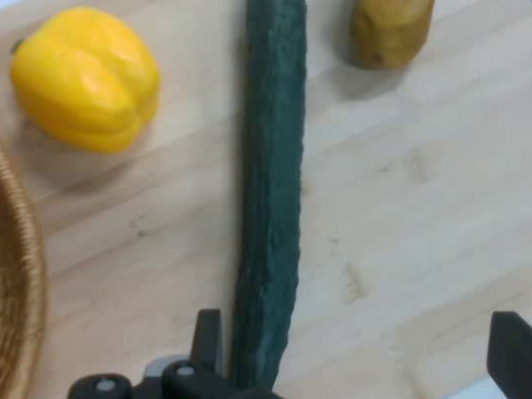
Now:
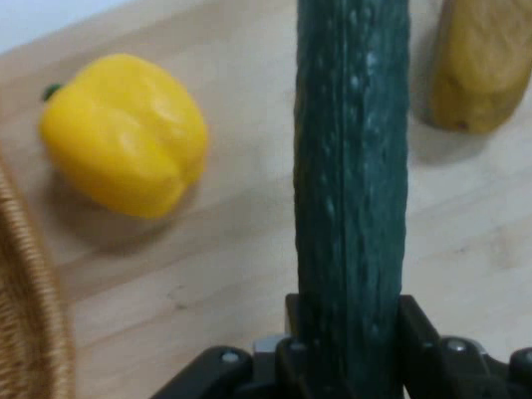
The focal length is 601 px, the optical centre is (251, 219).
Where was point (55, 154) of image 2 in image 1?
[22, 93]
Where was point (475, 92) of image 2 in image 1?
[386, 26]
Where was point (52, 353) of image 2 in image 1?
[30, 259]
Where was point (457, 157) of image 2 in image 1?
[378, 92]
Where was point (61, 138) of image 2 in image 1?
[27, 77]
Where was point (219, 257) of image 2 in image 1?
[176, 189]
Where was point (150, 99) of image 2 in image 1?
[106, 40]
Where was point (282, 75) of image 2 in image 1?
[223, 27]
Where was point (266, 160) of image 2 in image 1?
[213, 102]
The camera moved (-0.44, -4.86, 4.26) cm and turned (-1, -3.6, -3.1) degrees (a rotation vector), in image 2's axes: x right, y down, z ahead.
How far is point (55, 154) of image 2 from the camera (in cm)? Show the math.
Same point in image 1: (22, 93)
Lens distortion: small
Corrected for the turn = (22, 93) rotated by (1, 3.6, 3.1) degrees = (71, 74)
Disparity in y = 74 - 154 = -80 px
Pixels from centre = 74 - 219 = -145 px
Depth = (focal length * move down - pixels from centre * move ahead) / disparity = (601 * (-4.86) - (-145) * 4.26) / (-80) = (-2920.86 - (-617.7)) / (-80) = -2303.16 / (-80) = 28.8 cm
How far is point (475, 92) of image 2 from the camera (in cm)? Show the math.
Same point in image 1: (386, 26)
Lens distortion: small
Corrected for the turn = (386, 26) rotated by (1, 3.6, 3.1) degrees = (438, 20)
Disparity in y = 20 - 92 = -72 px
Pixels from centre = 20 - 219 = -199 px
Depth = (focal length * move down - pixels from centre * move ahead) / disparity = (601 * (-4.86) - (-199) * 4.26) / (-72) = (-2920.86 - (-847.74)) / (-72) = -2073.12 / (-72) = 28.8 cm
